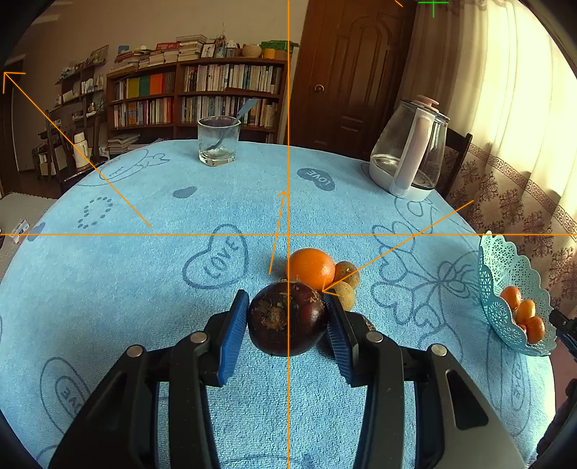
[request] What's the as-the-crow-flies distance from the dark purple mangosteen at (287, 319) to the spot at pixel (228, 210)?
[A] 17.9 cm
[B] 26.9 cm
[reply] A
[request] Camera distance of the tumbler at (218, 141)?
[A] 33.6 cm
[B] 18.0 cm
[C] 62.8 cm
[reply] A
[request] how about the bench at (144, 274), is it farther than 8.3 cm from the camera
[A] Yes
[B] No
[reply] A
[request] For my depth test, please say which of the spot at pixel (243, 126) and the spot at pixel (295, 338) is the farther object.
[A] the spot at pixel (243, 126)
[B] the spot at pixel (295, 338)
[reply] A
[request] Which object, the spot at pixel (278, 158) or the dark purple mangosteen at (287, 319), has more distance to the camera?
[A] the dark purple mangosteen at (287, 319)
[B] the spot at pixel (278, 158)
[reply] B
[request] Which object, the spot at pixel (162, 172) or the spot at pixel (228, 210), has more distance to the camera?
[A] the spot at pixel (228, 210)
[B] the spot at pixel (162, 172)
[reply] B
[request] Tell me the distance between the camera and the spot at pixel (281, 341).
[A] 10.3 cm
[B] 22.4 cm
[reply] A
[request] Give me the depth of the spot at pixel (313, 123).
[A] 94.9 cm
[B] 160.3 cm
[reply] B
